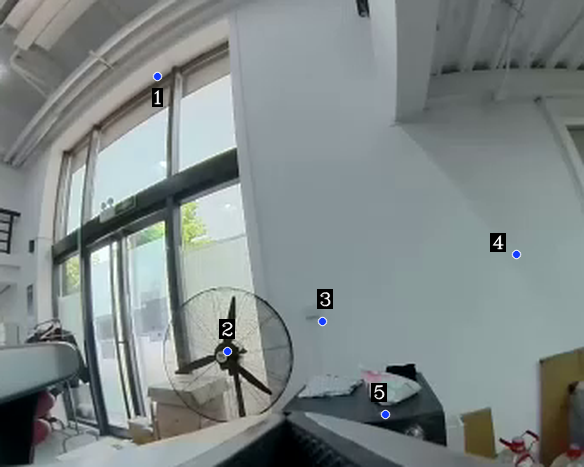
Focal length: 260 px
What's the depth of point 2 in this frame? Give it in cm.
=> About 150cm from the camera.
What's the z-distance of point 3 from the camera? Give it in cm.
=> It's about 172cm away.
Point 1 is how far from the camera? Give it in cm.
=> Somewhere near 363cm.
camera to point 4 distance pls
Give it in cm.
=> About 142cm from the camera.
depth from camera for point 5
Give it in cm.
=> Point 5 sits about 73cm away.
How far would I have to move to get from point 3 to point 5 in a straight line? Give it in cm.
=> Straight line: 100cm.
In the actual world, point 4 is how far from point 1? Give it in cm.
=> Close to 488cm.
